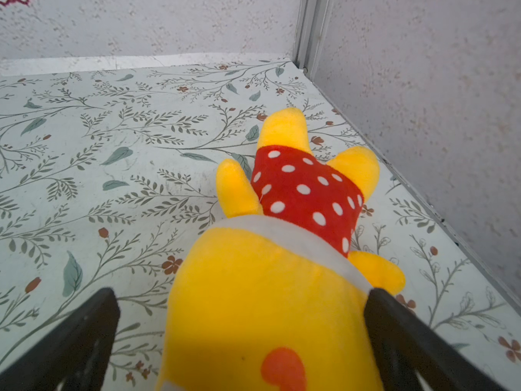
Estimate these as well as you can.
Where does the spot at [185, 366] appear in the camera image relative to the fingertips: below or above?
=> Below.
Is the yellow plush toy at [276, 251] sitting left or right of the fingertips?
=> Right.
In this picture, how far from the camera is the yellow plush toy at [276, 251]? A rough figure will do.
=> 11 centimeters.
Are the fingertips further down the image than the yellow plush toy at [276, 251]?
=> Yes.
